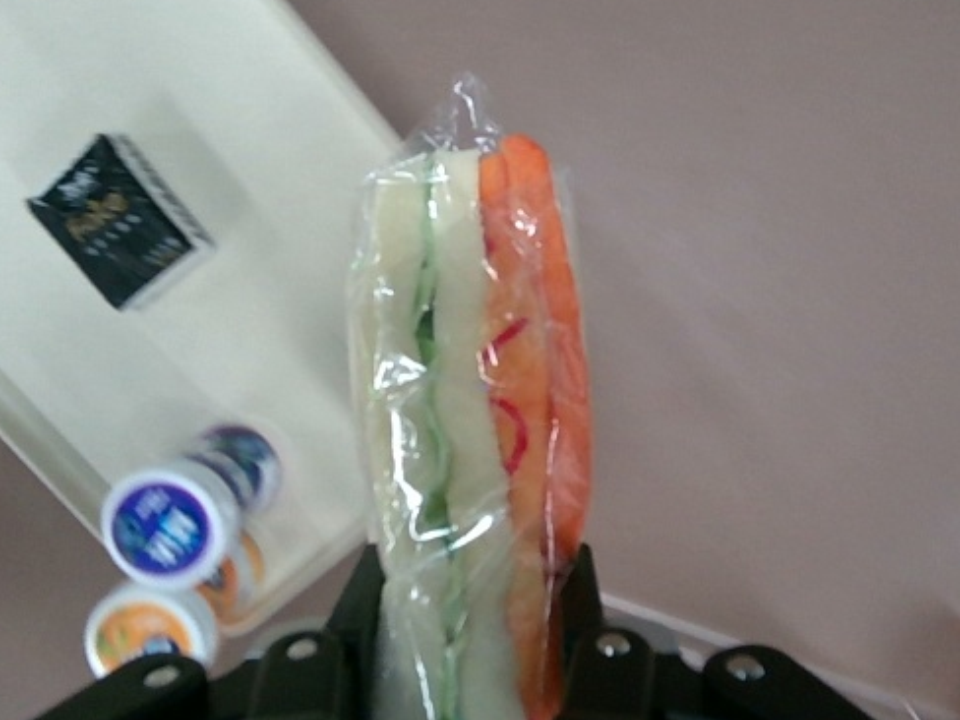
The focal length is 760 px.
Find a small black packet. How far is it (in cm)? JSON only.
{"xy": [109, 209], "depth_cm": 36.9}
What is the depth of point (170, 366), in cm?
40.9
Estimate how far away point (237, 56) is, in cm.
38.8
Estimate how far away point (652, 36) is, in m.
0.387
